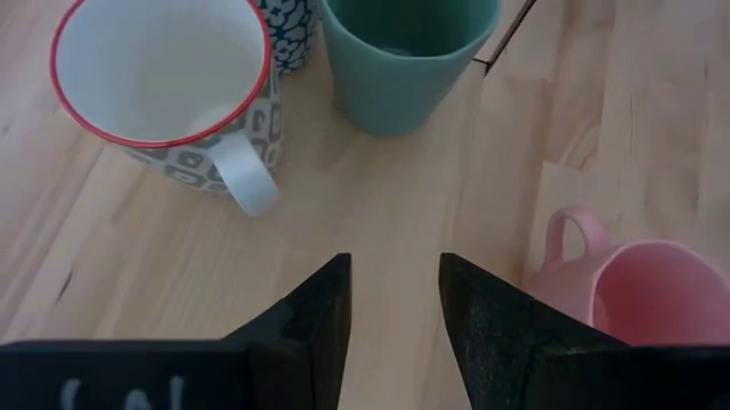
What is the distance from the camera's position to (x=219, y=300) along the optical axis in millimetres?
266

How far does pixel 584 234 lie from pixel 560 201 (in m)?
0.094

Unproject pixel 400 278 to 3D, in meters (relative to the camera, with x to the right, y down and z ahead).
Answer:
(0.025, 0.053, 0.278)

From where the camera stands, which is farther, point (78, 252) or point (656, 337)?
point (78, 252)

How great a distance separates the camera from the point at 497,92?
0.329 m

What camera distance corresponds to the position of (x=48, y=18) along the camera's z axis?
311mm

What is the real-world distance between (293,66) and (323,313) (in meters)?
0.227

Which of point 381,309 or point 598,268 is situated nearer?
point 598,268

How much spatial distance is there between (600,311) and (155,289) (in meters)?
0.330

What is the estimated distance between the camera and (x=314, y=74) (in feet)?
1.022

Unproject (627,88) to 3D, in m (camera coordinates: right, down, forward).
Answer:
(0.244, -0.113, 0.342)

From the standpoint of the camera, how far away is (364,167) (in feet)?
0.971

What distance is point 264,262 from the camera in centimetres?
27.5

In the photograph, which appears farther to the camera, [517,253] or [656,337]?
[517,253]

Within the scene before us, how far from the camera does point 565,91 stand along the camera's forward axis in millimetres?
336

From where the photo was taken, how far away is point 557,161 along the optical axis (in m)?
0.318

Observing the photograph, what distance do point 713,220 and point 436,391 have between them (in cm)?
28.3
